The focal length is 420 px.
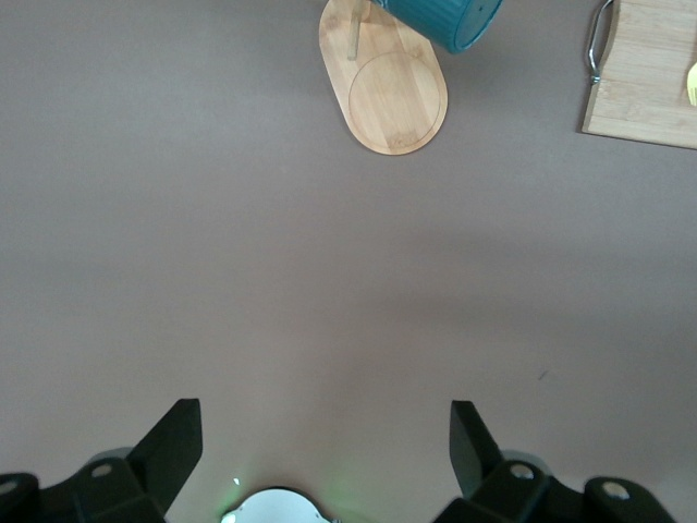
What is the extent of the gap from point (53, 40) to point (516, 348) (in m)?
0.764

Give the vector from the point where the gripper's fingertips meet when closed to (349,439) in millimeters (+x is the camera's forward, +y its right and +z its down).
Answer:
(509, 6, 215)

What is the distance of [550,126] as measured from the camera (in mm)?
567

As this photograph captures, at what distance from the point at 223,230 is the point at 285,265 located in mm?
100

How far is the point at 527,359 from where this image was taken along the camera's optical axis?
64.3 centimetres

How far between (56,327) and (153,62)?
41.0 centimetres

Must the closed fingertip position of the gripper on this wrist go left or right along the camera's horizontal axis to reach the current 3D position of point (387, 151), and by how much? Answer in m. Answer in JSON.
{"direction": "right", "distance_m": 0.057}

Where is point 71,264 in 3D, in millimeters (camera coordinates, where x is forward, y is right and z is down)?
(605, -406, -3)

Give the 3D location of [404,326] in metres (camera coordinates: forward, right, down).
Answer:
(0.630, 0.078, 0.089)

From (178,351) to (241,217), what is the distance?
23.0cm

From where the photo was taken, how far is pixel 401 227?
0.597m

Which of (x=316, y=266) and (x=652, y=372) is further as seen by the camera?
(x=652, y=372)

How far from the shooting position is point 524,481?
101mm

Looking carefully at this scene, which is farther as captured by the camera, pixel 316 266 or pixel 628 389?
pixel 628 389

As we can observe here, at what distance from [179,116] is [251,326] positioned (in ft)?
1.013

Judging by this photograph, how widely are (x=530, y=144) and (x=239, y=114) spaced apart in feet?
1.300

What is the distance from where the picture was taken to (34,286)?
61.2 centimetres

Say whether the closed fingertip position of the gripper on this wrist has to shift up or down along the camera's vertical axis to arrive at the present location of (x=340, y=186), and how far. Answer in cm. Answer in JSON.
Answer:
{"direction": "up", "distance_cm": 17.2}

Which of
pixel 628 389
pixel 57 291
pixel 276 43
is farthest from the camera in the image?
pixel 628 389

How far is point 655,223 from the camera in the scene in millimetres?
598

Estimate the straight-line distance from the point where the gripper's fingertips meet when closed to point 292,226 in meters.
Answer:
0.453

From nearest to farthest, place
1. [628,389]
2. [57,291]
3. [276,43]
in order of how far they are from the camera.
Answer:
[276,43], [57,291], [628,389]

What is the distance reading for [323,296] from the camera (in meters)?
0.619

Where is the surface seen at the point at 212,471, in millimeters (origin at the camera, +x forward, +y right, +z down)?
(685, -227, 335)

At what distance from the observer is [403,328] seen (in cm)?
63.1

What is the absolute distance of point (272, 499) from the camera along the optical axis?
0.683 meters

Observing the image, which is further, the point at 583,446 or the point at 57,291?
the point at 583,446
